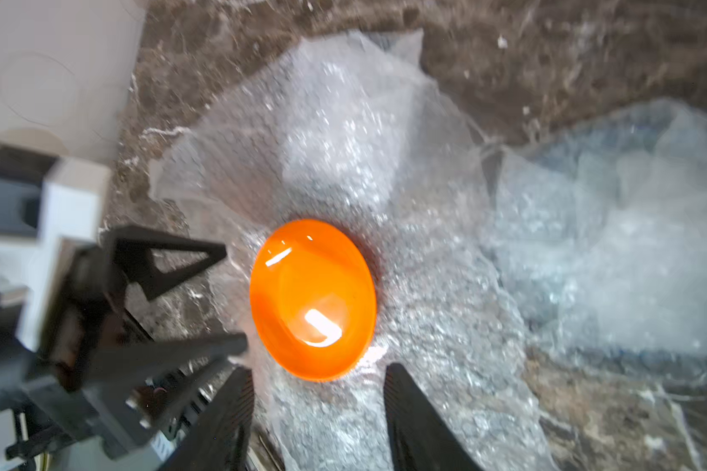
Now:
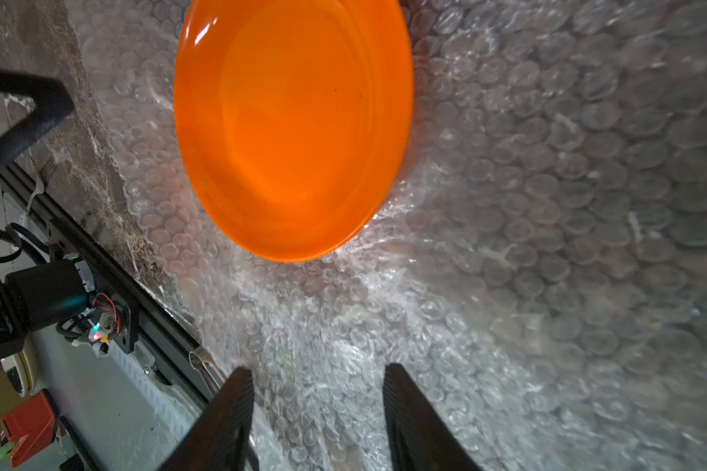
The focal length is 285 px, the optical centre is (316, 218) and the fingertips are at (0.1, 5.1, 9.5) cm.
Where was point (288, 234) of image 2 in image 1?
[312, 362]
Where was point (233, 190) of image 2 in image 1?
[280, 331]
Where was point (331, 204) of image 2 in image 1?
[338, 349]
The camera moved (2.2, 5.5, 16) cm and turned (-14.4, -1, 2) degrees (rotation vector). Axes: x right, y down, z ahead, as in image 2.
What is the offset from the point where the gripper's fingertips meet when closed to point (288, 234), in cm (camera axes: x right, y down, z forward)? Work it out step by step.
Same point in image 1: (312, 362)
Lens distortion: small, but non-square pixels can throw off triangulation
Depth by eye ~ 16.4 cm
Right of the camera = (x - centre x) * depth / focal length = (288 - 316) * 16.4 / 285 = -1.6 cm
Down from the camera = (y - centre y) * depth / focal length = (234 - 218) * 16.4 / 285 = 0.9 cm
From the fingertips = (right, down, depth) - fingertips = (-1.6, 0.9, 16.4) - (0.1, 5.1, 9.5) = (-1.7, -4.2, 6.9) cm
Would closing now pinch that exact spot? no
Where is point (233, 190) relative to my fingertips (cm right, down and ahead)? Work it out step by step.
Same point in image 1: (280, 331)
Lens distortion: small, but non-square pixels can throw off triangulation
Depth by eye ~ 18.6 cm
Right of the camera = (x - centre x) * depth / focal length = (233 - 316) * 18.6 / 285 = -5.4 cm
Down from the camera = (y - centre y) * depth / focal length = (190 - 218) * 18.6 / 285 = -1.8 cm
From the fingertips = (right, down, depth) - fingertips = (-5.4, -1.8, 18.6) - (0.1, 5.1, 9.5) = (-5.5, -6.9, 9.1) cm
Would closing now pinch that exact spot? no
